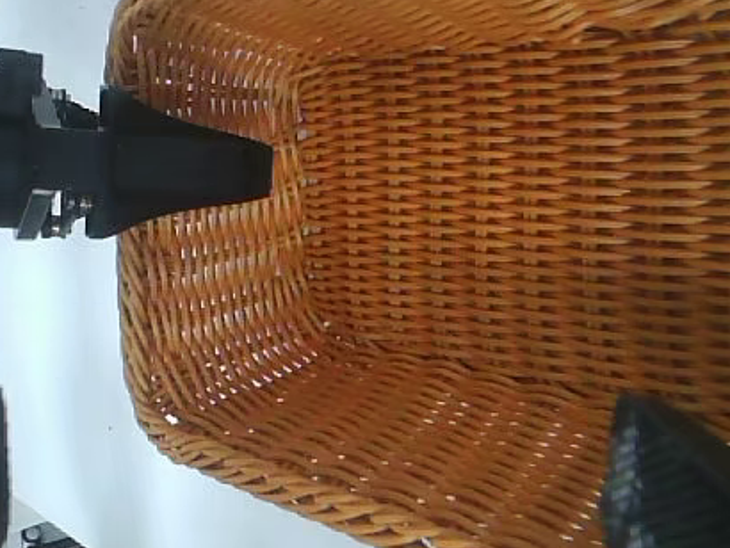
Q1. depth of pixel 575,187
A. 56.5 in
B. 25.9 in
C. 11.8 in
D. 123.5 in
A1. C

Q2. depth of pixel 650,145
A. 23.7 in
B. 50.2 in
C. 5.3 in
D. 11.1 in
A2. D

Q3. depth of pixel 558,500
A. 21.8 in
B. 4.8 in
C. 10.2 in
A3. C

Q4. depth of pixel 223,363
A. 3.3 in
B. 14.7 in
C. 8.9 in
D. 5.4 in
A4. B

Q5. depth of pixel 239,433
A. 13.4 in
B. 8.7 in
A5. A

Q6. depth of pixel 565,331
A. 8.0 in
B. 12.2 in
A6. B

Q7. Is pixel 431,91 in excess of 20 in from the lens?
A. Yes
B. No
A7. B

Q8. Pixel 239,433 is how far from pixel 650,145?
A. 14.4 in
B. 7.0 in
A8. B

